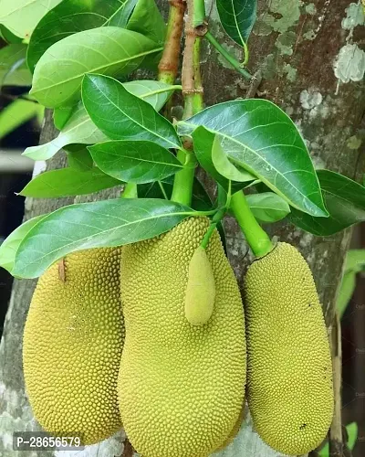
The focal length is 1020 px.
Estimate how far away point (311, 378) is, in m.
1.067
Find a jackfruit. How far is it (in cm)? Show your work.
Location: (76, 345)
Edge pixels: (70, 431), (83, 250)
Apparent size = √((83 - 70)² + (431 - 250)²) = 181 px
Real size ≈ 19.5 cm
Depth = focal length × real size / apparent size = 1020 × 19.5 / 181 = 109.9 cm
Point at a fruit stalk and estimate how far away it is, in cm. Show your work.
Location: (250, 226)
Edge pixels: (234, 194), (265, 254)
Apparent size = √((265 - 234)² + (254 - 194)²) = 68 px
Real size ≈ 7.4 cm
Depth = focal length × real size / apparent size = 1020 × 7.4 / 68 = 111.0 cm
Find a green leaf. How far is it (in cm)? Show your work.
Location: (95, 229)
Edge pixels: (16, 253), (192, 209)
Apparent size = √((192 - 16)² + (253 - 209)²) = 181 px
Real size ≈ 18.2 cm
Depth = focal length × real size / apparent size = 1020 × 18.2 / 181 = 102.6 cm
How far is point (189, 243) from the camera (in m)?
1.055
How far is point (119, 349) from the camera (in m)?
1.119
